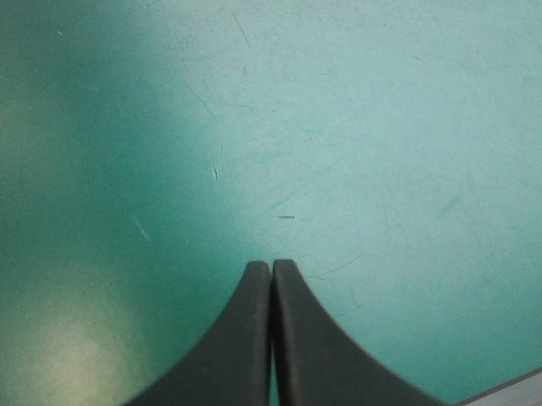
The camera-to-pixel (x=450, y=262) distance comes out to 25.3 centimeters.
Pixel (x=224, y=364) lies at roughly 7.1 centimeters from the camera.
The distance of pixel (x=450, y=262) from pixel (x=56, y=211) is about 23.3 centimeters.
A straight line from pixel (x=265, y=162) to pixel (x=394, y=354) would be 13.1 centimeters long.
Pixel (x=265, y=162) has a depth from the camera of 26.0 centimeters.
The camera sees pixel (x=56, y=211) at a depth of 25.1 centimeters.
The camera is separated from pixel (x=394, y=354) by 24.3 centimeters.
